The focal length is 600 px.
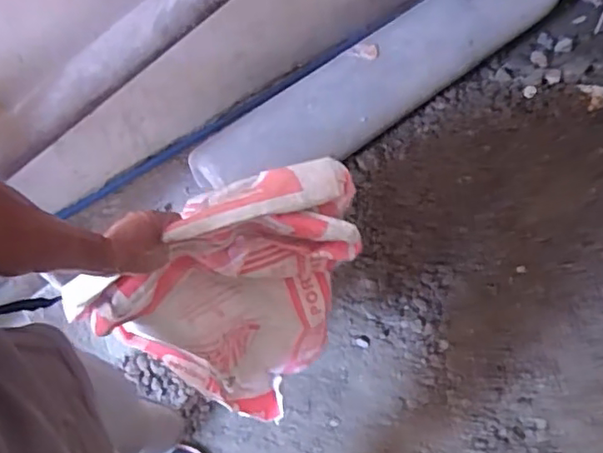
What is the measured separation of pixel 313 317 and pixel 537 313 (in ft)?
2.21

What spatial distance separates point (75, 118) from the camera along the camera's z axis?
40.74 inches

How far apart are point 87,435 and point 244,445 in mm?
853

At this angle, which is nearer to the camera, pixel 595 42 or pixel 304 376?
pixel 304 376

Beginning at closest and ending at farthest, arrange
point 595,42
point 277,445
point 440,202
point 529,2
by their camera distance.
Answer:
point 277,445
point 440,202
point 529,2
point 595,42

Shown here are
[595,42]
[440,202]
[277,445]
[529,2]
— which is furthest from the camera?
[595,42]

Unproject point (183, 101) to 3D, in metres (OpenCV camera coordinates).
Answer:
(-0.284, -0.302, 1.436)

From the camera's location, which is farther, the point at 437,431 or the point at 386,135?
the point at 386,135

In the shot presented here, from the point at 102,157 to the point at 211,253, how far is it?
0.71 meters

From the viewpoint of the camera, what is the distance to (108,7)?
3.483 feet

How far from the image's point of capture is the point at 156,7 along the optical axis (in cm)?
102.0

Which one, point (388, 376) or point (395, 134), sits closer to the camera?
point (388, 376)

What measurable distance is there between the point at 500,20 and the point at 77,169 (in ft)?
3.79

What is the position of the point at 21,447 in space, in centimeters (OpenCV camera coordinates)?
(-18.6, 14.6, 39.4)

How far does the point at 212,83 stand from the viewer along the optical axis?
56.34 inches

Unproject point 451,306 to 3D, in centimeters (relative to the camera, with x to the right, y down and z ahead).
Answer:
(35.8, 19.1, 141.9)

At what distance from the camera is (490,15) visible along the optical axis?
158.7 cm

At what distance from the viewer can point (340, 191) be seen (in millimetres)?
824

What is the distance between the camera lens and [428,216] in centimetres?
146.7

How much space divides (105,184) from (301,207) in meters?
0.83

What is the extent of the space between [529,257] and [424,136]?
1.333 ft

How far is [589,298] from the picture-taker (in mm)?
1423

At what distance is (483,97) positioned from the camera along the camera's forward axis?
1647 millimetres
